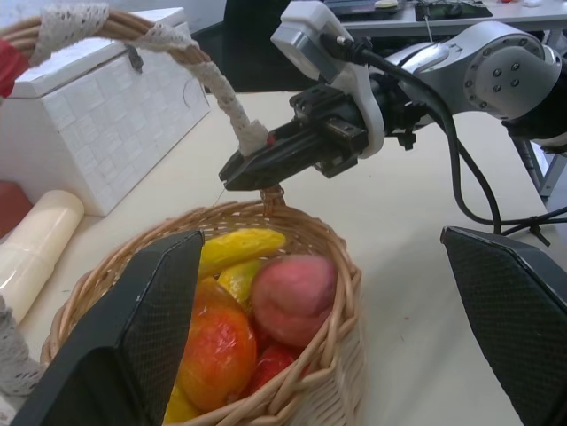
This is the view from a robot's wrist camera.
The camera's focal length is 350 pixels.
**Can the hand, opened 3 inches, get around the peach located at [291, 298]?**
yep

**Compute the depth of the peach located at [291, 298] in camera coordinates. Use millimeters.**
218

